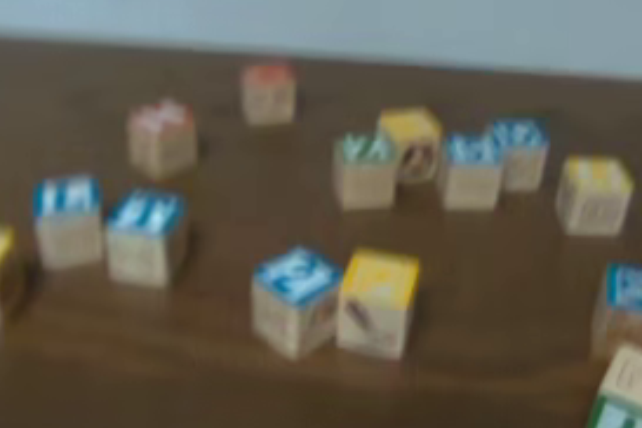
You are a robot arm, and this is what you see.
**Can I get the width of the wooden cube at [292, 292] in m? Roughly is fine.**
roughly 0.04m

**depth of the J-marked block at [638, 313]
[m] Roughly is fine.**
roughly 0.32m

